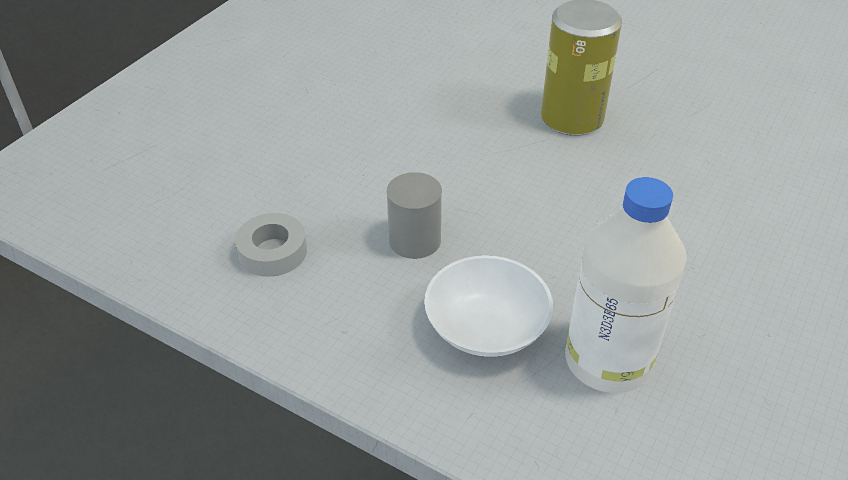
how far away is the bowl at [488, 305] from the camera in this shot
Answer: 27.4 inches
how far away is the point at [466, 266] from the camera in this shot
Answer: 27.6 inches
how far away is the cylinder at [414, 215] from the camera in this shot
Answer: 27.8 inches
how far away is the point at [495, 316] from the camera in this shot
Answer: 27.1 inches
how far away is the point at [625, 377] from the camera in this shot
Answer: 24.6 inches
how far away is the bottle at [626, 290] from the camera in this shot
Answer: 22.1 inches
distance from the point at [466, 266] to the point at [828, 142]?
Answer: 16.7 inches
